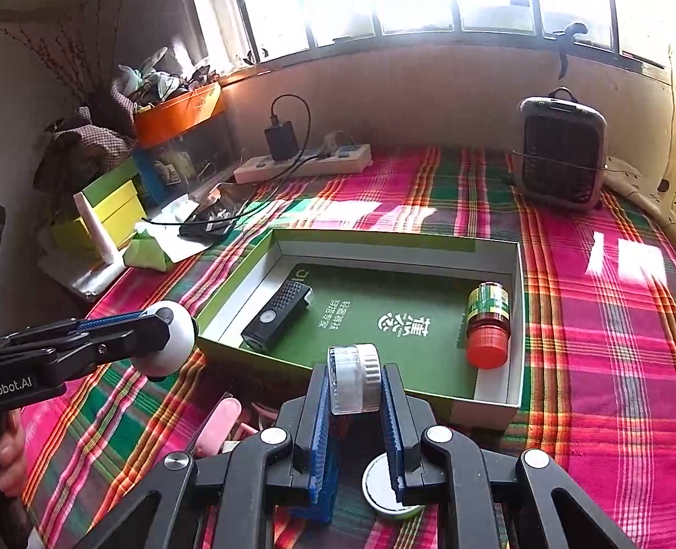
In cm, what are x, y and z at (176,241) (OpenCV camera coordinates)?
(-21.9, -4.7, 39.4)

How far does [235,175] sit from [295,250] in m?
0.396

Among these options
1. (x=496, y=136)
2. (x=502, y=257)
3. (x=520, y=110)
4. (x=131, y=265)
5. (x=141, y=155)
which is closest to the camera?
(x=502, y=257)

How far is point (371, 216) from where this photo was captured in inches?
14.82

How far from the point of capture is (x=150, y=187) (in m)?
0.620

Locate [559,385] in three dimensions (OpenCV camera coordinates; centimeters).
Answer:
(15.0, 7.4, 17.0)

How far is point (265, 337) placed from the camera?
0.233 m

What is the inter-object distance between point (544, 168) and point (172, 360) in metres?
0.407

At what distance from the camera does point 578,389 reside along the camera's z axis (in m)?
0.162

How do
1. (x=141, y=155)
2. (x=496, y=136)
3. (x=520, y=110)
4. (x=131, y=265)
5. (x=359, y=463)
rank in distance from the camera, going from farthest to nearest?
(x=141, y=155)
(x=496, y=136)
(x=131, y=265)
(x=520, y=110)
(x=359, y=463)

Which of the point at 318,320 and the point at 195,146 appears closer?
the point at 318,320

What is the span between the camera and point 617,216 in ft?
0.967

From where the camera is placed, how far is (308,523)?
0.468 feet

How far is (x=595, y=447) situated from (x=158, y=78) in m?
0.871

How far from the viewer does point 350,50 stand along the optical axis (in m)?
0.489

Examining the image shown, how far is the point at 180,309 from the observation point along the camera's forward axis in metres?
0.167

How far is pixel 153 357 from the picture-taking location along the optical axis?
148 mm

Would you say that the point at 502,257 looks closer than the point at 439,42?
Yes

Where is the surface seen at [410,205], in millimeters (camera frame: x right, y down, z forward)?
(90, -86, 386)

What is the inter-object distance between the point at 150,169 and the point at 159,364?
63.5 centimetres

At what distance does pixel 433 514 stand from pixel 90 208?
0.608 m

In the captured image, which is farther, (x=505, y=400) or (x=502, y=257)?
(x=502, y=257)

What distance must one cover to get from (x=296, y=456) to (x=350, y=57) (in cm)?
62.1
